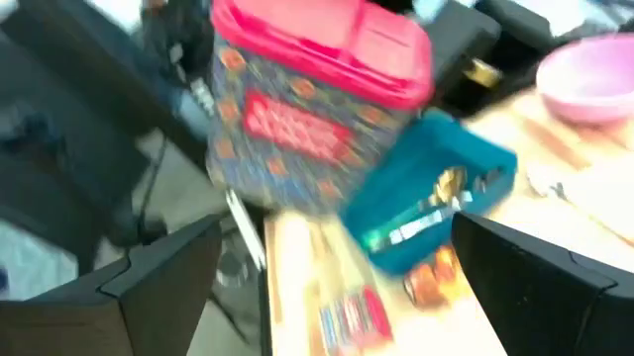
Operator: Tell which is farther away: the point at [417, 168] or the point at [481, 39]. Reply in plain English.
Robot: Checking the point at [417, 168] against the point at [481, 39], the farther from the camera turns out to be the point at [417, 168].
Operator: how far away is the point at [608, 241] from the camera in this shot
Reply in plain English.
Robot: The z-distance from the camera to the point at [608, 241] is 15.2 in.
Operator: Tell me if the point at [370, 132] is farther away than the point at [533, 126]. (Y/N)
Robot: N
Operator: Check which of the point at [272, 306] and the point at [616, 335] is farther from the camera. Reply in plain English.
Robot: When the point at [272, 306] and the point at [616, 335] are compared by camera distance, the farther is the point at [272, 306].
